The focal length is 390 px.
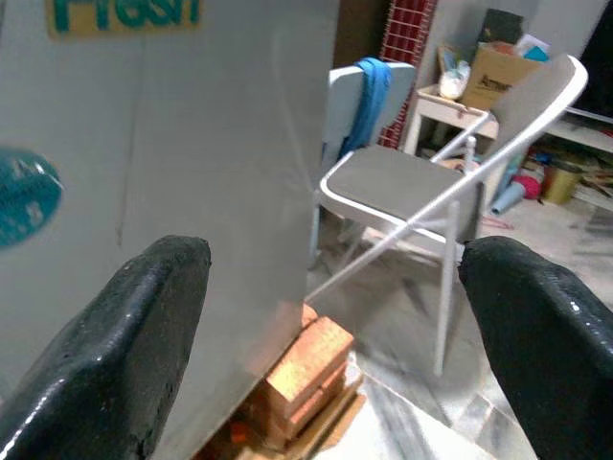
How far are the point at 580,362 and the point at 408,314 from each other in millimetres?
1076

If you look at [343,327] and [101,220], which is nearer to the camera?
[101,220]

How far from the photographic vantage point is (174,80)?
0.307m

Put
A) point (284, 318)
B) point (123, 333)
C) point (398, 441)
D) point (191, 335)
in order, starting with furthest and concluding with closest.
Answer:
point (398, 441) > point (284, 318) > point (191, 335) > point (123, 333)

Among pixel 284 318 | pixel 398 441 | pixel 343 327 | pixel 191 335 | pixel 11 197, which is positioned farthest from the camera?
pixel 343 327

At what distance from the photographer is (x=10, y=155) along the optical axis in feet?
0.740

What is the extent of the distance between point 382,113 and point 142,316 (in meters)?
1.091

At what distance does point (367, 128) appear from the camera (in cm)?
103.2

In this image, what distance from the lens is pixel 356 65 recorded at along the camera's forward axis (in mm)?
979

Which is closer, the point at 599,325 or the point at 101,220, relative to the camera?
the point at 599,325

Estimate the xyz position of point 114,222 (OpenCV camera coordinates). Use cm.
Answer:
(-15.4, -0.3, 30.4)

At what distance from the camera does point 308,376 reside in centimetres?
70.5

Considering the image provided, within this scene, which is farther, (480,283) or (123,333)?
(480,283)

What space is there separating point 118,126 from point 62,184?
0.056 meters

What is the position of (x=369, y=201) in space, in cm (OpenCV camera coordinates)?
(13.3, -5.3, 84.6)

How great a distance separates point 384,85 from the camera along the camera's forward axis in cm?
98.5

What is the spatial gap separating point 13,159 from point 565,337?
0.280 m

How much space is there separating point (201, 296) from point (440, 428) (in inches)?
36.14

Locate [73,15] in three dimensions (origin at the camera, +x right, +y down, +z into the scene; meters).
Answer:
(-0.140, -0.125, 0.227)

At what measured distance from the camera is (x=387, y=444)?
0.806 m

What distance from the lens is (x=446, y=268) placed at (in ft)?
2.602

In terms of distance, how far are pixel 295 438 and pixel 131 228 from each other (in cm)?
62.3

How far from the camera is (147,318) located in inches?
2.46
